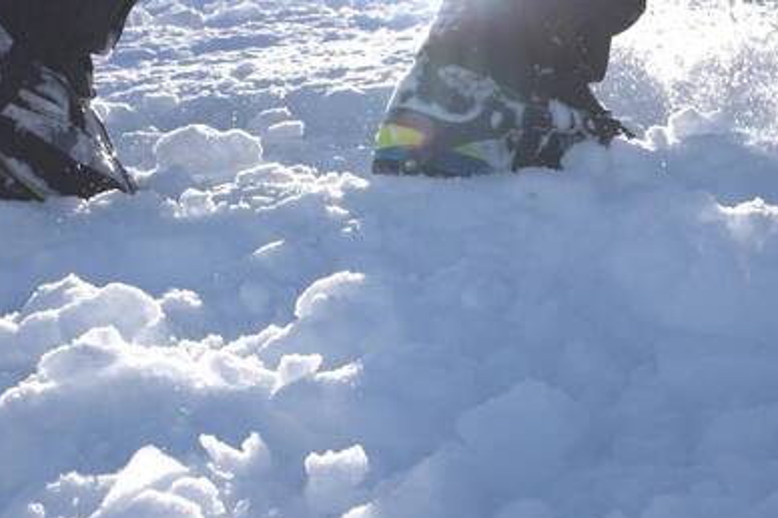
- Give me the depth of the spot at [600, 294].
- 1.32 metres
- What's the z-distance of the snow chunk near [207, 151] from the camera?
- 1.75 metres
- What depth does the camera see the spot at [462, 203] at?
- 1.50 metres
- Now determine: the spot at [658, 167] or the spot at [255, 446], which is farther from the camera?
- the spot at [658, 167]
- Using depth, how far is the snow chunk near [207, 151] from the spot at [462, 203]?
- 0.39 metres
